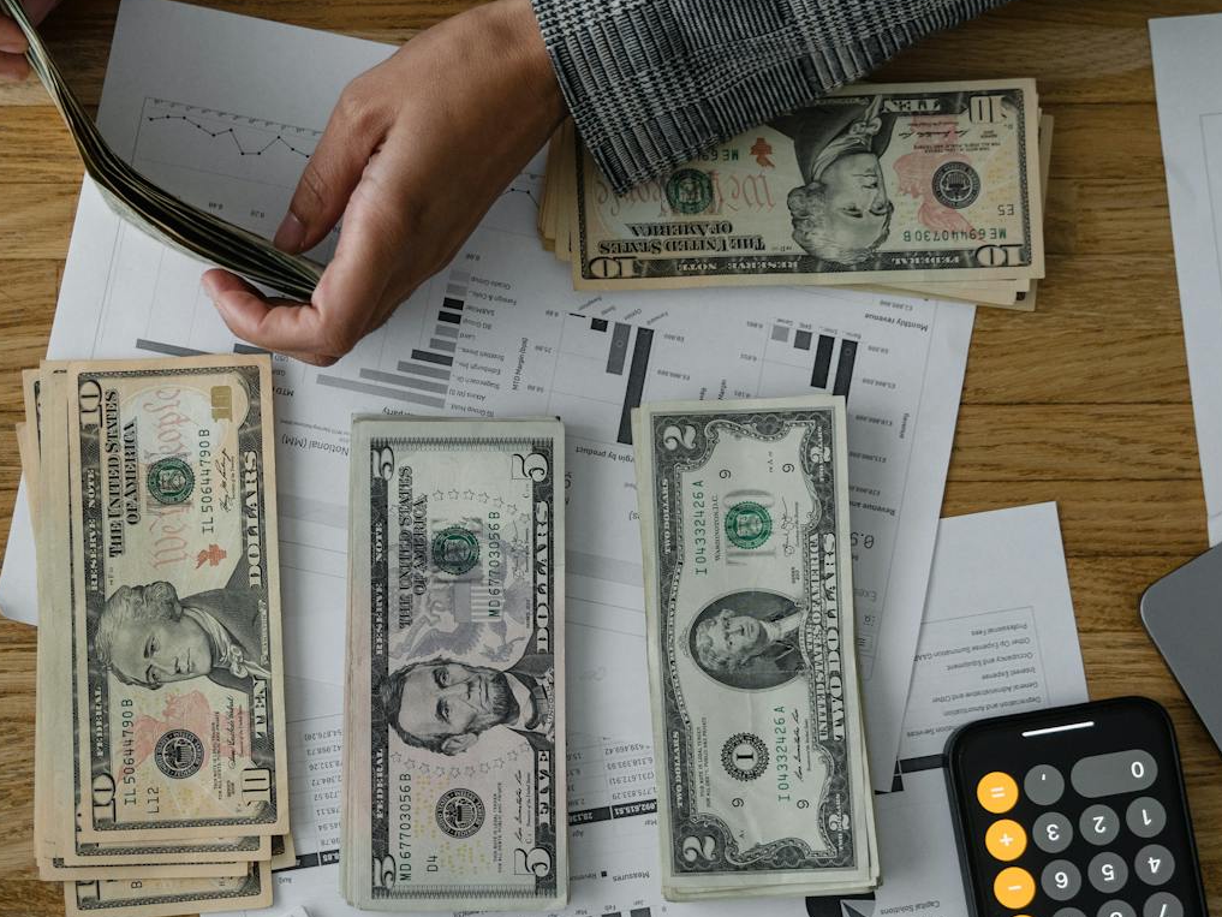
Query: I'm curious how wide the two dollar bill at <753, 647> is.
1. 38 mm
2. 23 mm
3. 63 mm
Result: 3.
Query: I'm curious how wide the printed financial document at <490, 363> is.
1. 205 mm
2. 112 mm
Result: 1.
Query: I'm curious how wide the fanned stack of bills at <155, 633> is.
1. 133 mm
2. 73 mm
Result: 2.
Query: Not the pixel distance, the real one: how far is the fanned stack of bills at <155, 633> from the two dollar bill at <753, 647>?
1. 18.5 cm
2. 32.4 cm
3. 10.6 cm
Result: 1.
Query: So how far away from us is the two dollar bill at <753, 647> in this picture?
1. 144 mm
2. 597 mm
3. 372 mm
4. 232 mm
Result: 2.
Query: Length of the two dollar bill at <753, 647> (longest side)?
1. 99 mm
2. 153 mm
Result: 2.
